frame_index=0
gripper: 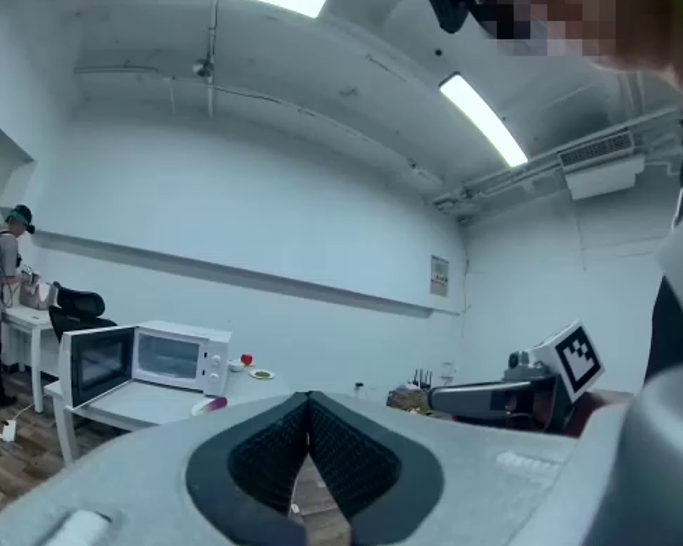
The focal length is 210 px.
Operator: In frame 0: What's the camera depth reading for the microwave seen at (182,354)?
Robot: Roughly 0.91 metres.
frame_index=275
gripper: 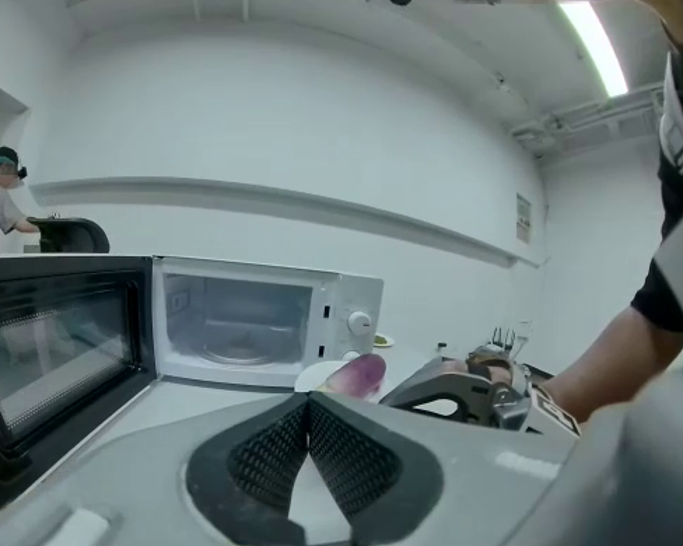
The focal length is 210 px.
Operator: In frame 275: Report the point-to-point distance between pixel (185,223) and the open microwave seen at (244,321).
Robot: Roughly 1.10 metres.
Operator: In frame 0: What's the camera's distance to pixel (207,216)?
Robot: Roughly 1.69 metres.
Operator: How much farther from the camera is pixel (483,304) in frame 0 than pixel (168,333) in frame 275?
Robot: 2.73 metres.
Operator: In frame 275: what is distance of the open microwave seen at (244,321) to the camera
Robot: Roughly 0.60 metres.
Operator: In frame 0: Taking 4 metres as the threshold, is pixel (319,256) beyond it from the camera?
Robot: No.
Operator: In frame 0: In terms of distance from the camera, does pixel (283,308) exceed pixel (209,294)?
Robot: Yes.
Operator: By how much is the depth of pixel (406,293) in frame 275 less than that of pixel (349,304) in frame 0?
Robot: 0.59 metres.
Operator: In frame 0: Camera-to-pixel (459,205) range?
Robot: Roughly 3.18 metres.
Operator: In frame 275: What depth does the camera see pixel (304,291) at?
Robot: Roughly 0.40 metres.
